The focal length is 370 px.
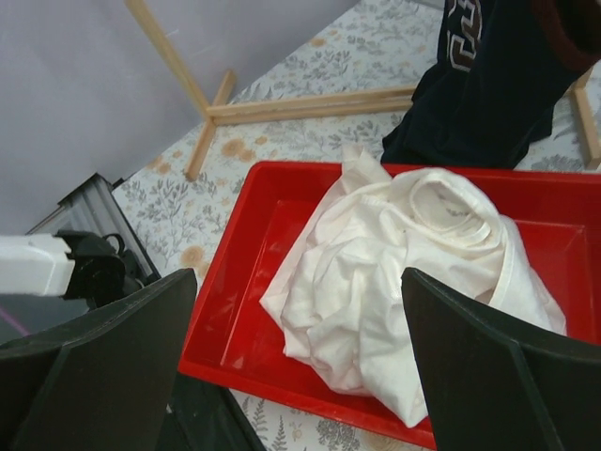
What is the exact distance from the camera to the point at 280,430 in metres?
0.412

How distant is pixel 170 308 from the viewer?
0.395ft

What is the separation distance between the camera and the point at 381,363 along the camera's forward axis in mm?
314

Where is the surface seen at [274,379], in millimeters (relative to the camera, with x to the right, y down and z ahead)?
(-31, 178, 439)

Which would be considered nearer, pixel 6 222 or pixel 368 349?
pixel 368 349

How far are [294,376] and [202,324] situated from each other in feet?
0.406

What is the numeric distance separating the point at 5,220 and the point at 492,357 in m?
0.849

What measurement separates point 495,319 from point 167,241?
575 millimetres

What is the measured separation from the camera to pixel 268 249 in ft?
1.751

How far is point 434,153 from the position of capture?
43.7 centimetres

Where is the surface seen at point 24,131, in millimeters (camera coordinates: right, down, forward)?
(-467, -167, 617)

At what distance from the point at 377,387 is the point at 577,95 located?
0.486 meters

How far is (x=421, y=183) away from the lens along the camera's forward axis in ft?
1.164

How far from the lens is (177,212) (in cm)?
62.8

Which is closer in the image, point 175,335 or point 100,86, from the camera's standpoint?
point 175,335

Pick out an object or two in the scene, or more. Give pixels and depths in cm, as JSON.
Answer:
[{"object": "red tray", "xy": [225, 272], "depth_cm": 46.2}, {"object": "navy sleeveless jersey", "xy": [498, 85], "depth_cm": 33.6}]

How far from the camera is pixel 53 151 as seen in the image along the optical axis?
2.177 ft

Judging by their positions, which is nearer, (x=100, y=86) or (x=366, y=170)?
(x=366, y=170)
